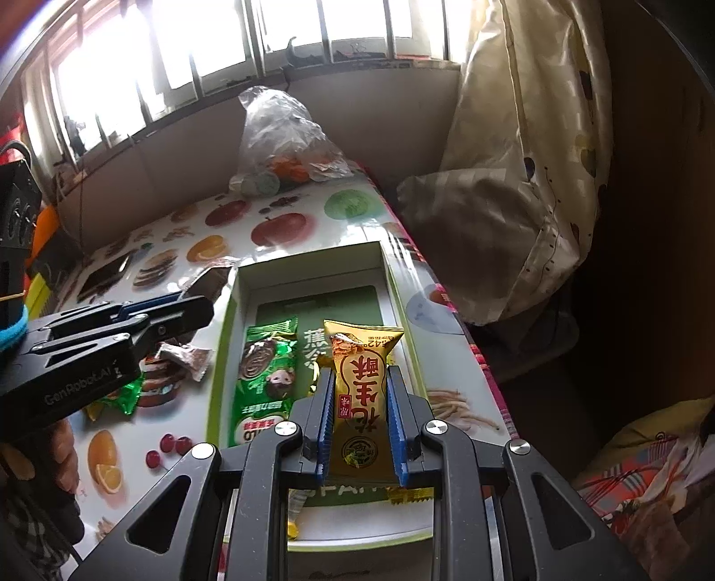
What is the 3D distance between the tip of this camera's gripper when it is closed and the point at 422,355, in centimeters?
10.1

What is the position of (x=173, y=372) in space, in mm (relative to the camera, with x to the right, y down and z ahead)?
(-187, 69, 229)

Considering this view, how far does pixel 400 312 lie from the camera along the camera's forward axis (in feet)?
0.693

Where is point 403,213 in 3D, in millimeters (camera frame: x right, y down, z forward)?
(104, -203, 591)

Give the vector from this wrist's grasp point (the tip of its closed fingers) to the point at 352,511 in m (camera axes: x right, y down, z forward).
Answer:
(-0.004, 0.098, 0.013)

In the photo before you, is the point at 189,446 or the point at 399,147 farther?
the point at 399,147

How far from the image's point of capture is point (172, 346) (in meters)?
0.227

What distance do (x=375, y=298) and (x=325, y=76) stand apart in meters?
0.503

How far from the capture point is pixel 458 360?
0.208m

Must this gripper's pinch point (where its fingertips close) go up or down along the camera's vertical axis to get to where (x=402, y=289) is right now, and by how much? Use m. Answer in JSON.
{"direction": "up", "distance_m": 0.051}

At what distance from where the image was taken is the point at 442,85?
18.20 inches

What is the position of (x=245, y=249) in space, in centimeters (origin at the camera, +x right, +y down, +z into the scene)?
(-15.3, -7.5, 35.0)

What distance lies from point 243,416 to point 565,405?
0.781 meters

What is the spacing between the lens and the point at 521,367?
0.540 m

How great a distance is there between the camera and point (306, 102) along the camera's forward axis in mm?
455

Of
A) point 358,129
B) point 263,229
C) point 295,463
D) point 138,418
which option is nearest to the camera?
point 295,463

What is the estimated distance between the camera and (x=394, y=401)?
93mm

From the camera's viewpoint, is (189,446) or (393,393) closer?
(393,393)

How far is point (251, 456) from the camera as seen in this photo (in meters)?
0.063

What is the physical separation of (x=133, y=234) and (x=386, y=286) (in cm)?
61.9

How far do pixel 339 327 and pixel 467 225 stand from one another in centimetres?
46.0

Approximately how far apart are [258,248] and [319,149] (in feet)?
0.611

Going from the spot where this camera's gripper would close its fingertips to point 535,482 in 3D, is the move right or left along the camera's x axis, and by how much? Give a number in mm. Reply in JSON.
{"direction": "right", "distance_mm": 47}

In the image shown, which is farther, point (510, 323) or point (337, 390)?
point (510, 323)

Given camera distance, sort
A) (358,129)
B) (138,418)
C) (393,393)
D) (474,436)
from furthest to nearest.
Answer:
(358,129), (138,418), (474,436), (393,393)

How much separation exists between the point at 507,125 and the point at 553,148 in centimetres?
15.0

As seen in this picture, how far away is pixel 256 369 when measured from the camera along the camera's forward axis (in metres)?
0.203
